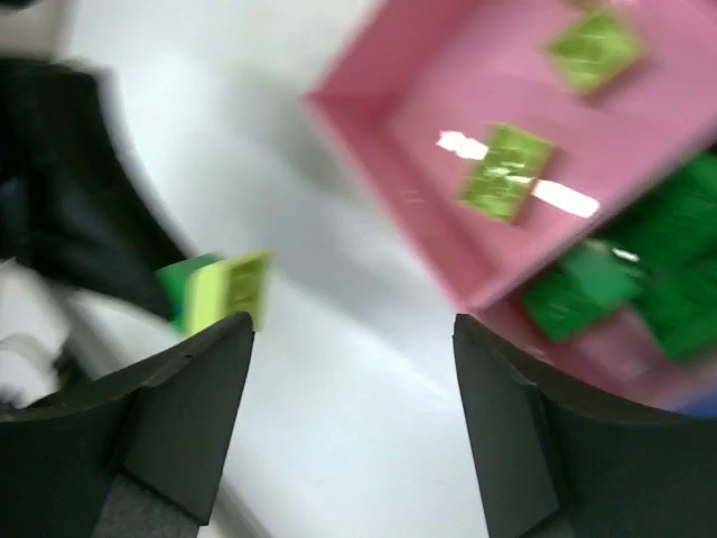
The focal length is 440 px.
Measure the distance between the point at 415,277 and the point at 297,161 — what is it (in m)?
0.134

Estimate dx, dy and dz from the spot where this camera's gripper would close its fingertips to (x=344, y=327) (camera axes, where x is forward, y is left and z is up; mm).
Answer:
(180, 12, -27)

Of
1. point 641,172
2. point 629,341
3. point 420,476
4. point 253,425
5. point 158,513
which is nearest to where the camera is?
point 158,513

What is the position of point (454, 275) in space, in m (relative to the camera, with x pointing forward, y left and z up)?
(0.211, -0.041, -0.004)

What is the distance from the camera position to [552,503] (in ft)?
0.227

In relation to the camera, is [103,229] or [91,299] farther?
[91,299]

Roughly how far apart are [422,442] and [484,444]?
203 mm

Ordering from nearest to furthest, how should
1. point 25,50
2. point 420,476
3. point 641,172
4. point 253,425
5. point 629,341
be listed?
1. point 641,172
2. point 629,341
3. point 420,476
4. point 253,425
5. point 25,50

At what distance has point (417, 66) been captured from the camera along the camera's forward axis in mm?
274

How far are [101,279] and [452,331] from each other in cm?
20.0

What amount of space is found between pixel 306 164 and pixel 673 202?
0.792 ft

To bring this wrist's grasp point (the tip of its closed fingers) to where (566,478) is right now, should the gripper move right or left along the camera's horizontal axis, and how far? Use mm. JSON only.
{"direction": "right", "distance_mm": 35}

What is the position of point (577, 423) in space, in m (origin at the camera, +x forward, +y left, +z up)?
(0.061, -0.029, -0.022)

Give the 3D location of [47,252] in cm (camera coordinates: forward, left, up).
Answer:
(21.1, 15.6, 0.6)

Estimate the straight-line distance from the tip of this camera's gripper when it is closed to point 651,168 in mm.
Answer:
124

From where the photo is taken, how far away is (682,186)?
0.186 m

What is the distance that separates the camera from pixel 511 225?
0.840 feet

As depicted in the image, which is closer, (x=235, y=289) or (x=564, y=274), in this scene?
(x=235, y=289)

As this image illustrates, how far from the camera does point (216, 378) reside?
116mm

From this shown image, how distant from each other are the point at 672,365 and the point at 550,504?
17.9 centimetres

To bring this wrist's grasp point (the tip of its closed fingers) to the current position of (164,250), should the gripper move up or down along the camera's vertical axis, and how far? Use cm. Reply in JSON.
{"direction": "up", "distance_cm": 2.6}

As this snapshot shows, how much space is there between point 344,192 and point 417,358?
0.129 meters

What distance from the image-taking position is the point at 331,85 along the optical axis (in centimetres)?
24.5

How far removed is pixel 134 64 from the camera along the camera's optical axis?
0.458 m

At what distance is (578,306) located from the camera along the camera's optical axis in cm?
22.1

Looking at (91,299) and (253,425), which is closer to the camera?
(253,425)

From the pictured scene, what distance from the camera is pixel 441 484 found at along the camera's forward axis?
293mm
